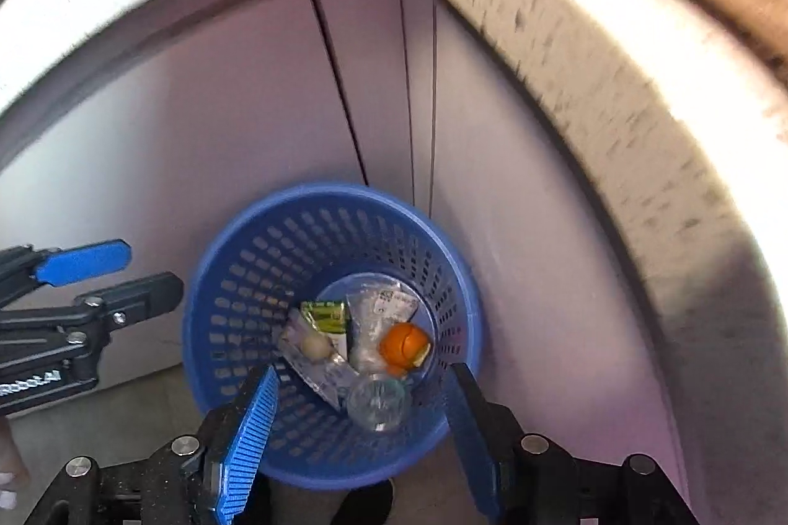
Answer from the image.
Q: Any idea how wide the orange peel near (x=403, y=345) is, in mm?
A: 67 mm
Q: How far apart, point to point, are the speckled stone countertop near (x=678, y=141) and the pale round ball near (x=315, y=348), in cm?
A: 44.2 cm
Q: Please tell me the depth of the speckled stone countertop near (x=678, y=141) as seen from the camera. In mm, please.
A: 43 mm
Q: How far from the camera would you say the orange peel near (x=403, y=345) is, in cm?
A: 46.2 cm
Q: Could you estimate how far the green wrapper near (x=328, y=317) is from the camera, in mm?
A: 470 mm
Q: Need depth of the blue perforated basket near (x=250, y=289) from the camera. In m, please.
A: 0.382 m
